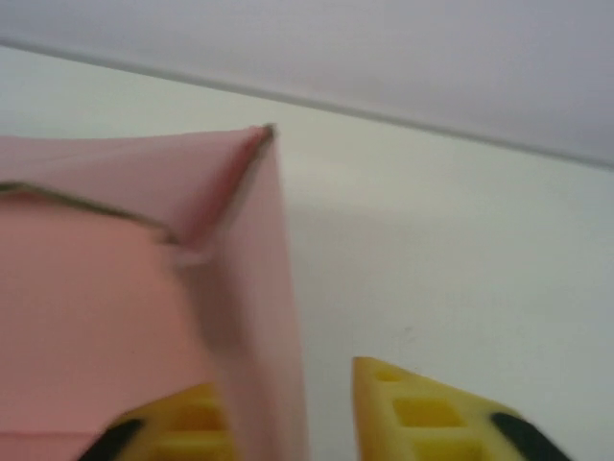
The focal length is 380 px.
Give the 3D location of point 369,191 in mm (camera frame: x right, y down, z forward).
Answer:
(59, -38, 368)

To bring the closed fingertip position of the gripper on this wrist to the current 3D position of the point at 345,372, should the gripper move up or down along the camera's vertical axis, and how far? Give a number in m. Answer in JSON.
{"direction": "down", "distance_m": 0.061}

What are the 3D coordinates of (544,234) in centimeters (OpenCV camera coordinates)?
(23.3, 0.4, 36.8)

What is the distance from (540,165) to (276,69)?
32.9 cm

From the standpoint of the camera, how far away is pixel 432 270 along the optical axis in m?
0.32

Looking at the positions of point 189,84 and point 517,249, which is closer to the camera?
point 517,249

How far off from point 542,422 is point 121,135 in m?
0.42

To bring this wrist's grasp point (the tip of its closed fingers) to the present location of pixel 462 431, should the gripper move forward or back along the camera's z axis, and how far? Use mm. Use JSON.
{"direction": "back", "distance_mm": 34}

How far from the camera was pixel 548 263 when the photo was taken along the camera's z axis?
34.5cm

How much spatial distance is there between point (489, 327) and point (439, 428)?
268 mm

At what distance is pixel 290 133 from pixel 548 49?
277mm

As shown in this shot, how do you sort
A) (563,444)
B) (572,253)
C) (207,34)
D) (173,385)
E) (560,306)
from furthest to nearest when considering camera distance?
(207,34) > (572,253) > (560,306) > (563,444) > (173,385)

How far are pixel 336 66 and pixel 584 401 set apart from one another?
381mm

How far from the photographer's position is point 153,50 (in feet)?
1.40

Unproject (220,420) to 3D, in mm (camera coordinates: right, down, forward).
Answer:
(-18, 37, 73)

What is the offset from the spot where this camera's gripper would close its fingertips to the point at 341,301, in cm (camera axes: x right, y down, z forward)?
(2.4, 1.9, 19.6)

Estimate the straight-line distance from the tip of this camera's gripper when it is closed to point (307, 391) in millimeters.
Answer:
166

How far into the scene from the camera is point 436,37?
382mm

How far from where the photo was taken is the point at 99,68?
42.6 cm

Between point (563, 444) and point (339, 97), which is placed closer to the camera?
point (563, 444)

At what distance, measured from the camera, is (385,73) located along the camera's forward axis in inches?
16.45

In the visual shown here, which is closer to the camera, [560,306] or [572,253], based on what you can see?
[560,306]

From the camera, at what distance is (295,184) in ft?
1.18

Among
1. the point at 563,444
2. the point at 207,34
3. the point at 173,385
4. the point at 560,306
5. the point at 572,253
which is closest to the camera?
the point at 173,385

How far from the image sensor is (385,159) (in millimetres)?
401

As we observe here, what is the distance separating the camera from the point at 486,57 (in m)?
0.39

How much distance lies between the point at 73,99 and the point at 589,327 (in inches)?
20.91
